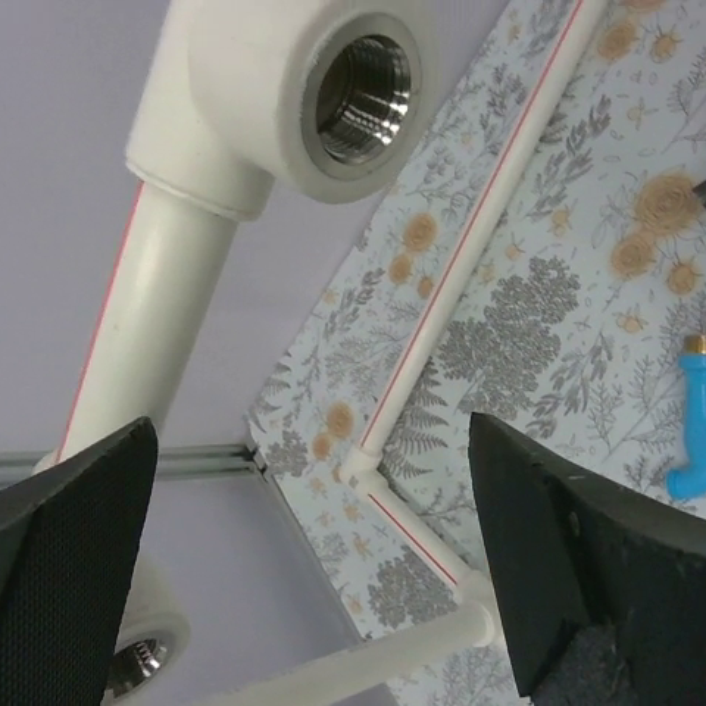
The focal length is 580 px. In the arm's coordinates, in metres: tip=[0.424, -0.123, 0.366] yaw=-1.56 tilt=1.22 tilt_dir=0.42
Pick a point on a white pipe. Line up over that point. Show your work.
White pipe: pixel (361, 464)
Spot straight below the gripper: (697, 442)
Error right in the image ~ -0.299 m
Error up in the image ~ -0.015 m
Image right, in the arm's axes = (cos(yaw), sin(yaw)) = (cos(-1.56), sin(-1.56)) = (0.011, -1.000)
Image up, in the arm's axes = (-sin(yaw), cos(yaw)) = (1.000, 0.011)
Move = error right * image right + error up * image up = -0.299 * (0.011, -1.000) + (-0.015) * (1.000, 0.011) = (-0.018, 0.299) m
Goal = tip + move = (0.424, -0.123) + (-0.018, 0.299) = (0.406, 0.176) m
Length of the move = sqrt((-0.018)**2 + 0.299**2) = 0.300 m
Already lined up (within 0.02 m)? 0.300 >= 0.02, so no
